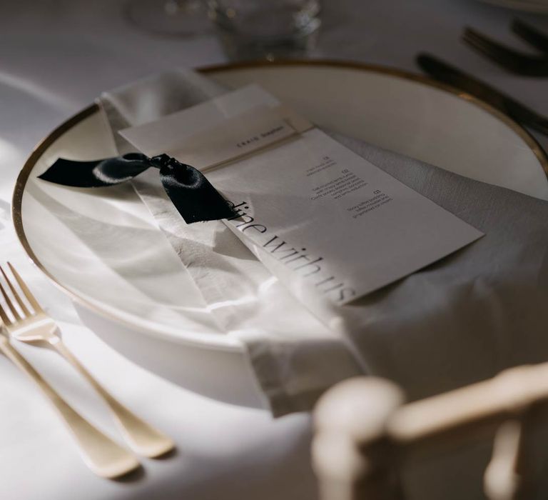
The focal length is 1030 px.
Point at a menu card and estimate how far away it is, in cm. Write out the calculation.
Pixel: (306, 193)
Edges: (166, 116), (432, 262)
Span in pixels = √((432 − 166)² + (262 − 116)²) = 303 px
True span ≈ 17.2 cm
Distance from the camera = focal length × true span ÷ span in pixels = 1030 × 17.2 ÷ 303 = 58.5 cm
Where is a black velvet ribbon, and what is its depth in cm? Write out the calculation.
Pixel: (131, 166)
Edges: (56, 161), (234, 211)
Span in pixels = √((234 − 56)² + (211 − 161)²) = 185 px
True span ≈ 10.8 cm
Distance from the camera = focal length × true span ÷ span in pixels = 1030 × 10.8 ÷ 185 = 60.1 cm
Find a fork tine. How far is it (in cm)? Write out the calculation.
Pixel: (26, 290)
Edges: (8, 262), (40, 311)
Span in pixels = √((40 − 8)² + (311 − 262)²) = 59 px
True span ≈ 3.2 cm
Distance from the camera = focal length × true span ÷ span in pixels = 1030 × 3.2 ÷ 59 = 55.9 cm
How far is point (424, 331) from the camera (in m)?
0.49
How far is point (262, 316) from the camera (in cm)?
51.2
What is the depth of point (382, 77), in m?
0.71
